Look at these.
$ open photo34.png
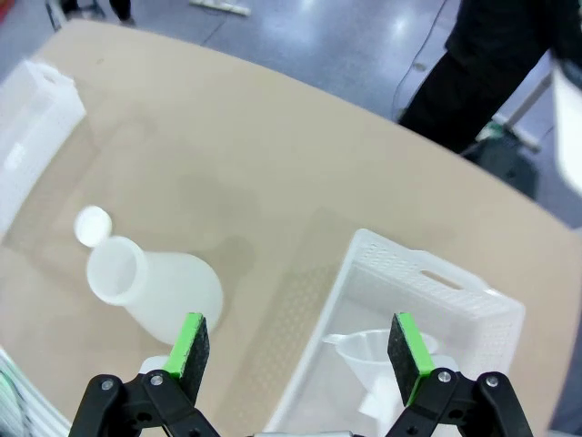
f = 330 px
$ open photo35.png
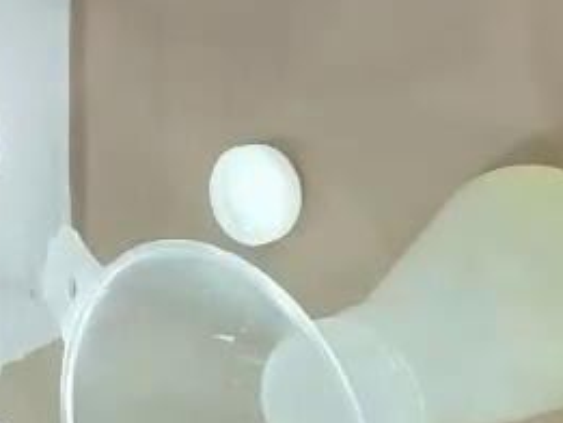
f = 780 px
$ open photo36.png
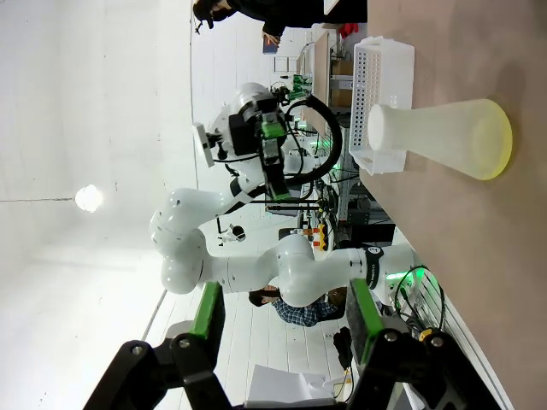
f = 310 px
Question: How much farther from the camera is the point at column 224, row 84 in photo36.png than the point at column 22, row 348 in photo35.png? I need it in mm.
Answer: 3621 millimeters

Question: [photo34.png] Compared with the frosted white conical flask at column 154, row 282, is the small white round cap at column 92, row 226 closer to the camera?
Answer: no

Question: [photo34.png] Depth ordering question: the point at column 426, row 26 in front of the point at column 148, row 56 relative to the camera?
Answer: no

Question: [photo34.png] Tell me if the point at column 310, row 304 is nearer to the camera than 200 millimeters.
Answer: no

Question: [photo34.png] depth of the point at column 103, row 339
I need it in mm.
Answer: 345 millimeters

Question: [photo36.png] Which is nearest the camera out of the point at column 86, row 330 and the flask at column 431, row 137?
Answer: the flask at column 431, row 137

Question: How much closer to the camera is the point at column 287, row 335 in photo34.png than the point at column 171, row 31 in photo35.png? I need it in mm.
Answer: 86 millimeters

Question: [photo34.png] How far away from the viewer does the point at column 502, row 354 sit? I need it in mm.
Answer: 285 millimeters

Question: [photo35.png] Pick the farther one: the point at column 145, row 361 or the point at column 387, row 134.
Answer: the point at column 387, row 134

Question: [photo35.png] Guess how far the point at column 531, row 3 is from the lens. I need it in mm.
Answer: 314 millimeters

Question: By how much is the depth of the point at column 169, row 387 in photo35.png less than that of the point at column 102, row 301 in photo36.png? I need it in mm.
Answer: 2867 millimeters

